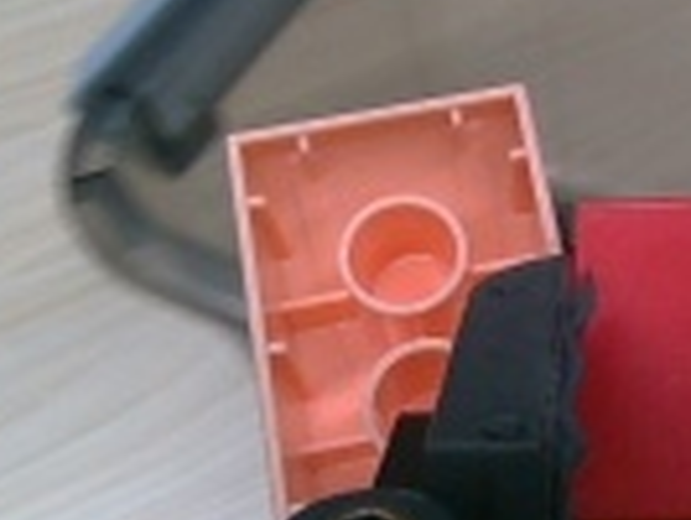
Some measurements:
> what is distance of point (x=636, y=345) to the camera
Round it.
9 cm
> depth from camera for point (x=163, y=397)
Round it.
36 cm
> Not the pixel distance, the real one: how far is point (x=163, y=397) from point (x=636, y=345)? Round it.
28 cm
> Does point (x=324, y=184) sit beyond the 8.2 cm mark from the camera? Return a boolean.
True
